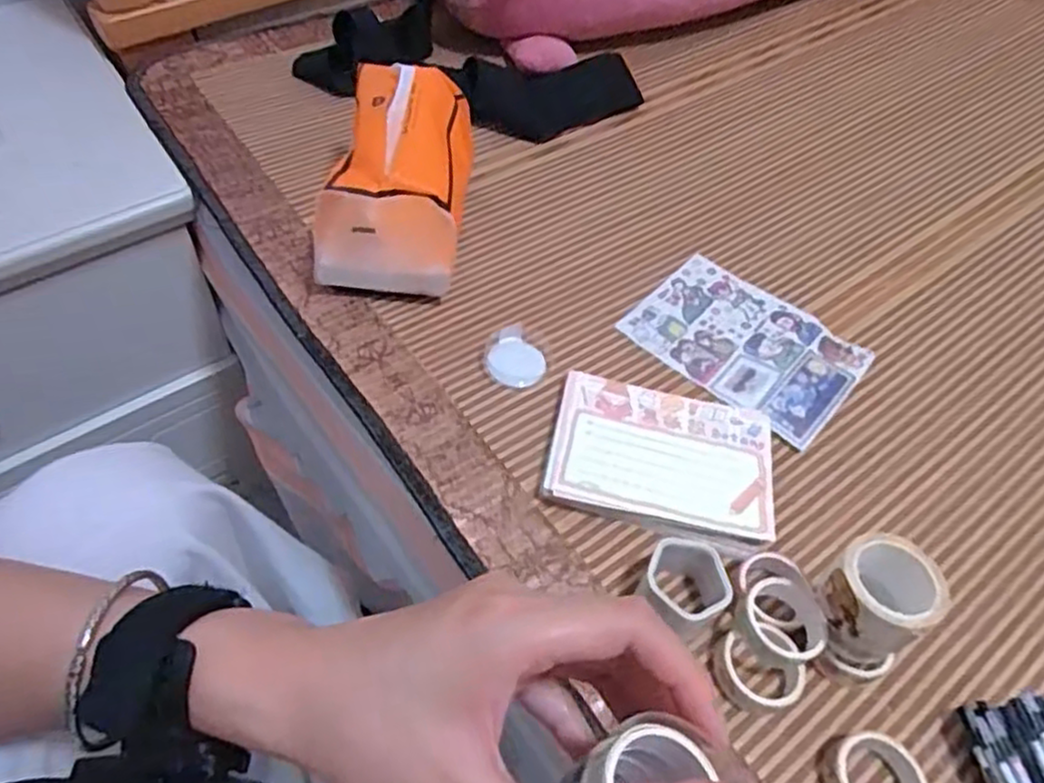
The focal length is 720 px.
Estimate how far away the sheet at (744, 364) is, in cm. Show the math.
Edges: (652, 289), (839, 407)
True span ≈ 14.5 cm
Span in the image = √((839 - 652)² + (407 - 289)²) = 221 px
Distance from the camera = focal length · true span / span in the image = 720 · 14.5 / 221 = 47.2 cm
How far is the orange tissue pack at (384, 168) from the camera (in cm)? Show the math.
Edges: (417, 65), (374, 292)
True span ≈ 15.6 cm
Span in the image = √((417 - 374)² + (292 - 65)²) = 231 px
Distance from the camera = focal length · true span / span in the image = 720 · 15.6 / 231 = 48.6 cm
